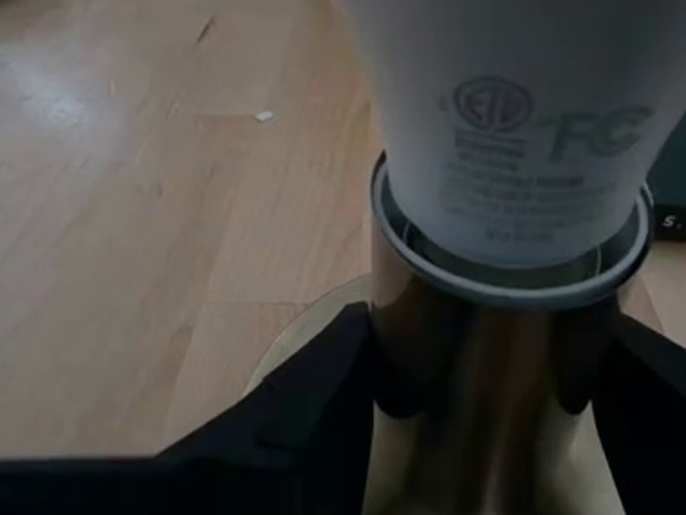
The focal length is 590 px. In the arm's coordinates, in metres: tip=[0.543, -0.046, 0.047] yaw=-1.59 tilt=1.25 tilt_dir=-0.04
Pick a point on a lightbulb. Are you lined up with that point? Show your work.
Lightbulb: pixel (542, 65)
Going straight down, the gripper lands at: (458, 465)
Error right in the image ~ -0.004 m
Error up in the image ~ -0.027 m (measured in the arm's xy plane; from this camera angle, the point appears above the landing spot)
Image right, in the arm's axes = (cos(yaw), sin(yaw)) = (cos(-1.59), sin(-1.59)) = (-0.019, -1.000)
Image up, in the arm's axes = (-sin(yaw), cos(yaw)) = (1.000, -0.019)
Move = error right * image right + error up * image up = -0.004 * (-0.019, -1.000) + (-0.027) * (1.000, -0.019) = (-0.027, 0.005) m
Target = tip + move = (0.543, -0.046) + (-0.027, 0.005) = (0.516, -0.041) m
Distance to move = sqrt((-0.027)**2 + 0.005**2) = 0.027 m
Lined up (within 0.02 m)? 0.027 >= 0.02, so no
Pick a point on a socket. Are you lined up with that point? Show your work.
Socket: pixel (488, 427)
Going straight down, the gripper lands at: (458, 465)
Error right in the image ~ -0.002 m
Error up in the image ~ -0.023 m (measured in the arm's xy plane; from this camera angle, the point appears above the landing spot)
Image right, in the arm's axes = (cos(yaw), sin(yaw)) = (cos(-1.59), sin(-1.59)) = (-0.019, -1.000)
Image up, in the arm's axes = (-sin(yaw), cos(yaw)) = (1.000, -0.019)
Move = error right * image right + error up * image up = -0.002 * (-0.019, -1.000) + (-0.023) * (1.000, -0.019) = (-0.023, 0.002) m
Target = tip + move = (0.543, -0.046) + (-0.023, 0.002) = (0.520, -0.044) m
Distance to move = sqrt((-0.023)**2 + 0.002**2) = 0.023 m
Lined up (within 0.02 m)? 0.023 >= 0.02, so no
